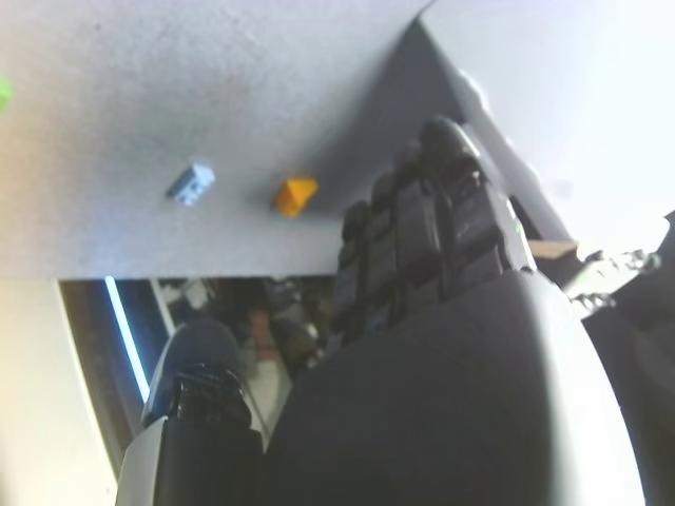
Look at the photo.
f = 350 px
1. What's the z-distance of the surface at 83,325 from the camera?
Approximately 48.6 centimetres.
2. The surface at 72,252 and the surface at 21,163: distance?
Approximately 10.8 centimetres.
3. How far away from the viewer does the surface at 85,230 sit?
I'd say 25.9 centimetres.
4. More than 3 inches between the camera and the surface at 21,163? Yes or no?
yes
